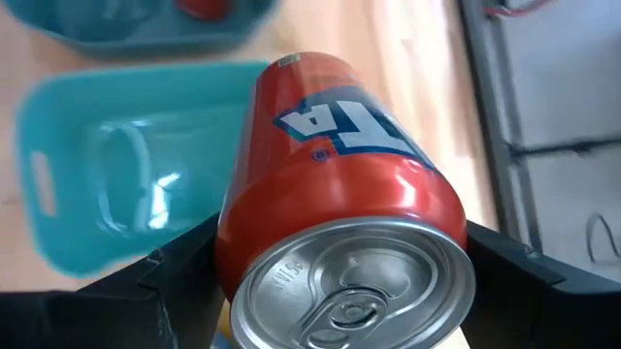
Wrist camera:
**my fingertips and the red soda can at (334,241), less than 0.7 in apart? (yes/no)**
No.

